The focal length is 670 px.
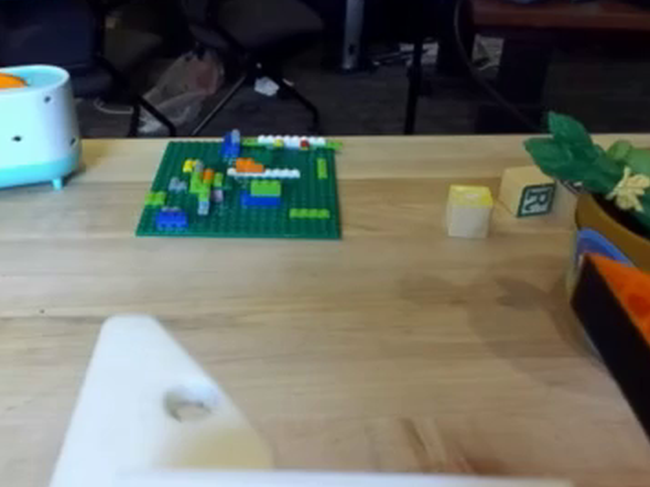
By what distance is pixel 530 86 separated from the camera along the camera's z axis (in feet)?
5.28

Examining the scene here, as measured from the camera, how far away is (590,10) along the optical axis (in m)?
1.49

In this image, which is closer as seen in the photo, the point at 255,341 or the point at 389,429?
the point at 389,429

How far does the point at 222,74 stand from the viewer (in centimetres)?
277.9

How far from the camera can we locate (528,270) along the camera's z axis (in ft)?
1.64

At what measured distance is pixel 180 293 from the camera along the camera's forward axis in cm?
45.6

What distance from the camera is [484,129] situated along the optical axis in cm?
168.8

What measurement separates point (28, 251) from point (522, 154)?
1.500 ft

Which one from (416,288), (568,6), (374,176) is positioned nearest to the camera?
(416,288)

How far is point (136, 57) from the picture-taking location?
211.3cm

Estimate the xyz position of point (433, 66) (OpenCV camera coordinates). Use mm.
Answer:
(501, -827, 3166)

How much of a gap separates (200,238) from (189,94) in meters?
2.22

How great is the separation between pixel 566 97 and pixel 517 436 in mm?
2955

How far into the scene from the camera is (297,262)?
1.617 ft

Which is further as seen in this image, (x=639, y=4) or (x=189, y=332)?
(x=639, y=4)

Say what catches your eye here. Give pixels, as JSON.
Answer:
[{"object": "holder", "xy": [156, 432]}]

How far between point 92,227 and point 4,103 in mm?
117

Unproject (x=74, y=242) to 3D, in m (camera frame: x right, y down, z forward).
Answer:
(-0.193, -0.001, 0.500)
